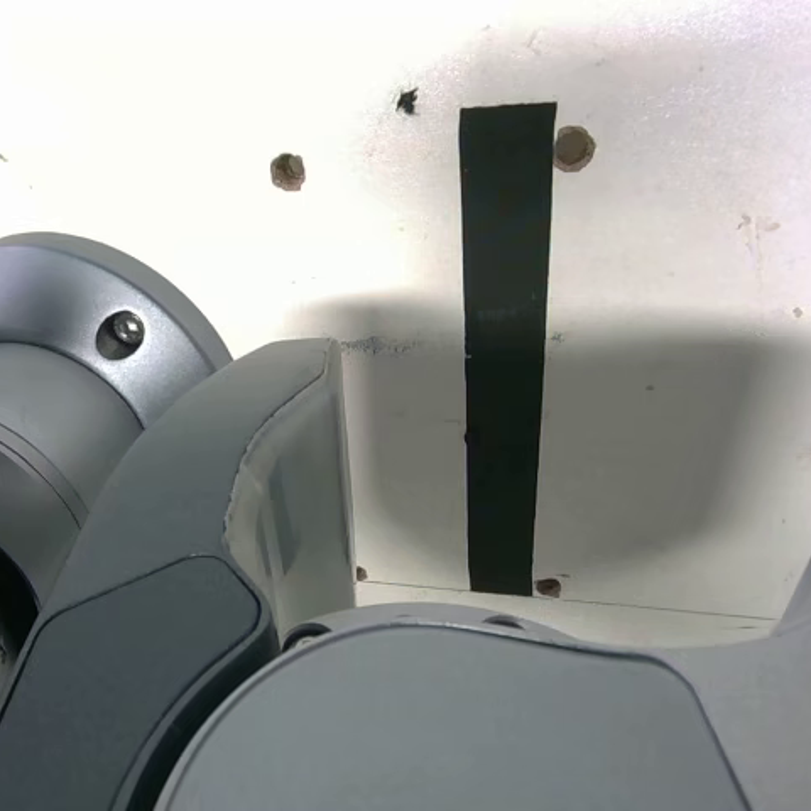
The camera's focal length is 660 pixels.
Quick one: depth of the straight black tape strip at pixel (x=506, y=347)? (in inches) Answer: 6.7 inches.
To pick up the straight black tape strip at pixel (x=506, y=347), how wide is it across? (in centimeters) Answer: 2.0 centimeters.
